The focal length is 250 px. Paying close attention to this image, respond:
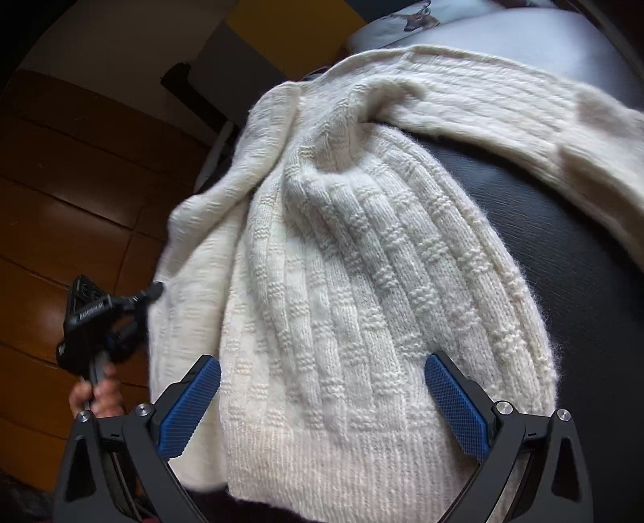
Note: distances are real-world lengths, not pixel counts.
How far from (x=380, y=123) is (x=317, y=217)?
0.342 feet

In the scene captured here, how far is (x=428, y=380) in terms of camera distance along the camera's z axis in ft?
0.323

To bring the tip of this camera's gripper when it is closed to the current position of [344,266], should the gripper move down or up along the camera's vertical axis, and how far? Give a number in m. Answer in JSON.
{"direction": "up", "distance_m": 0.044}

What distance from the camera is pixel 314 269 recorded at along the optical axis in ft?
0.498

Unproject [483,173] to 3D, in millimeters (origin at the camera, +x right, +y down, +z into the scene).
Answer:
(93, -62, 111)

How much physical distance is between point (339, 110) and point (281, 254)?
0.127 metres

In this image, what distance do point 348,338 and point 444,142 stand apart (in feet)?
0.460

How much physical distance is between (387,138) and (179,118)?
5.682 ft

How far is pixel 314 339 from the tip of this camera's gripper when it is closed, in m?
0.007

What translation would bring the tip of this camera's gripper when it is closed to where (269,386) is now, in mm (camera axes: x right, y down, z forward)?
(-32, 27, 8)

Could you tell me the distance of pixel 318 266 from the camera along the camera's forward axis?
15.1cm

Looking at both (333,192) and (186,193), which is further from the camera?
(186,193)

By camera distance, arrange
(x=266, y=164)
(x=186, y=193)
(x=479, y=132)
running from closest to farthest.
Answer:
1. (x=479, y=132)
2. (x=266, y=164)
3. (x=186, y=193)

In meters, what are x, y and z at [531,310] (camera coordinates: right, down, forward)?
(0.087, 0.012, 0.075)

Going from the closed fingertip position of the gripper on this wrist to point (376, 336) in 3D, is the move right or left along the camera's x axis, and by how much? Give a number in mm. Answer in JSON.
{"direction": "right", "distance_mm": 26}

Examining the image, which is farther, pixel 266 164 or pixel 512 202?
pixel 266 164

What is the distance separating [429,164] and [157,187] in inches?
61.42

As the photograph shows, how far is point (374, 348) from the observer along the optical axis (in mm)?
116

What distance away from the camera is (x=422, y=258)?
0.115 meters

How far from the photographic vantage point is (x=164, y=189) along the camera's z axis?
121.1cm

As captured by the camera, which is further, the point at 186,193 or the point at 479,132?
the point at 186,193

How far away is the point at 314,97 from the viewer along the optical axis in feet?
0.886

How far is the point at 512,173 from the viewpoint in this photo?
0.322 ft

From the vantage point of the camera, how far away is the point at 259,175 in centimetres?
22.7

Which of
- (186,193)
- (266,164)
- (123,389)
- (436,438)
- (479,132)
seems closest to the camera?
(436,438)

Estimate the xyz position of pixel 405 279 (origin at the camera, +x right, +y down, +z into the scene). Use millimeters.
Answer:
(41, 0, 118)

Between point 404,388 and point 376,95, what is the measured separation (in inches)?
8.44
